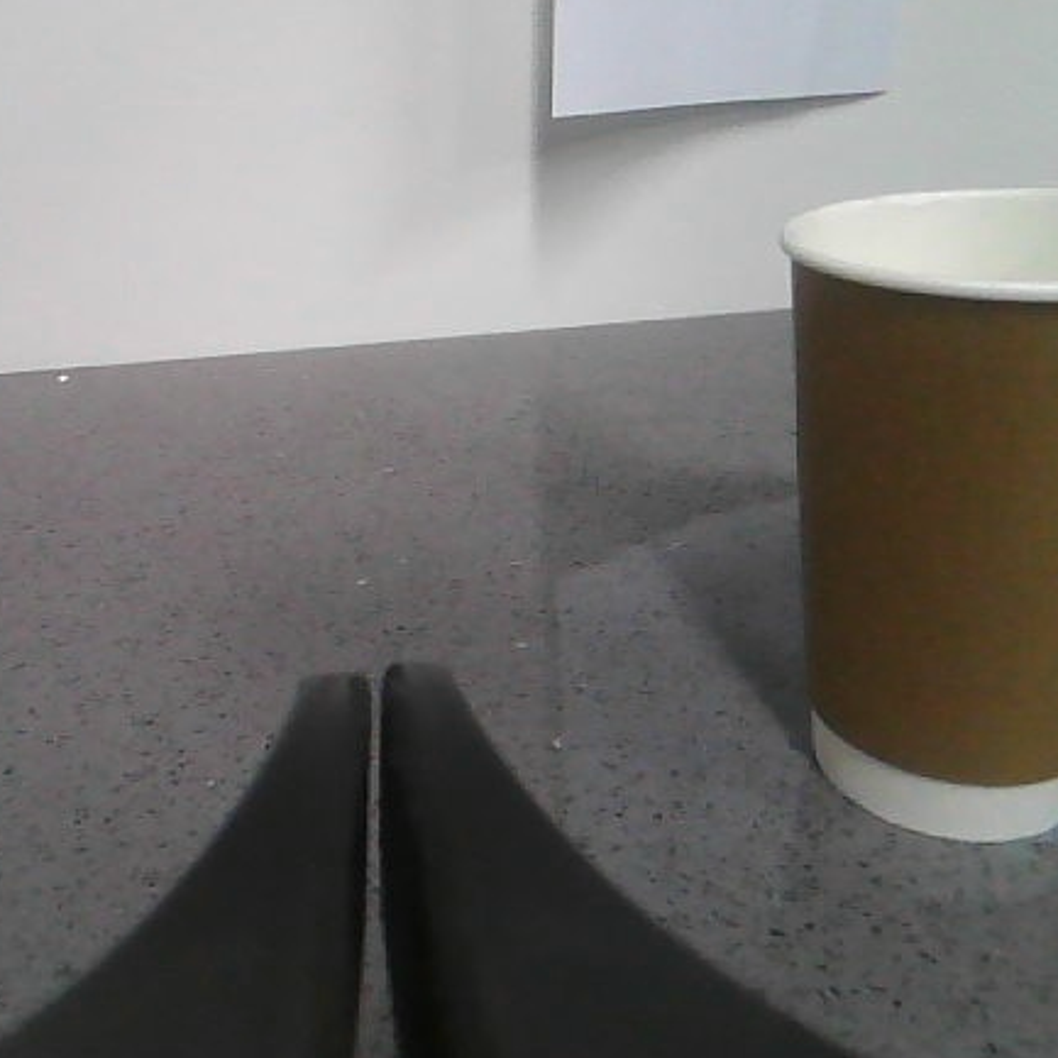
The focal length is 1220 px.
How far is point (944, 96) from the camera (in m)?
0.64
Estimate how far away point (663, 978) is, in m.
0.07
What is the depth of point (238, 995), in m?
0.07
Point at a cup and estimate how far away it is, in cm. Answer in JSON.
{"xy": [966, 521], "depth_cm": 24.5}
